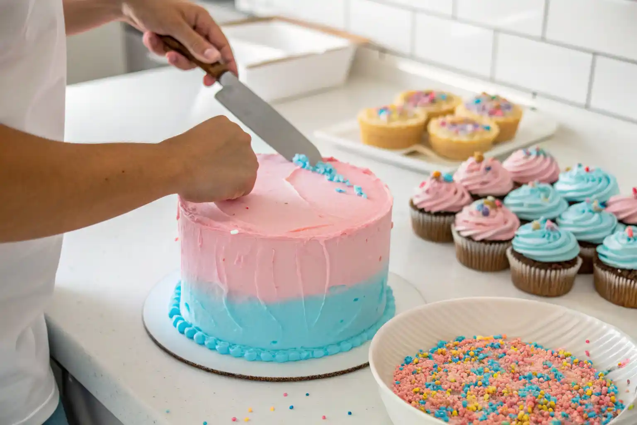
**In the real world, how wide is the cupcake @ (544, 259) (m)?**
0.073m

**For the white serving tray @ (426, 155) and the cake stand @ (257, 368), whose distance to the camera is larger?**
The white serving tray

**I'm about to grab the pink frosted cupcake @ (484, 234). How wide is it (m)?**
0.072m

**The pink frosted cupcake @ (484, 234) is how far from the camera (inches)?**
44.4in

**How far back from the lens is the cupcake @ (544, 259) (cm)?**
108.4cm

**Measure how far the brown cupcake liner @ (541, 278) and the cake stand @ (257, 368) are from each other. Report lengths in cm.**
28.5cm

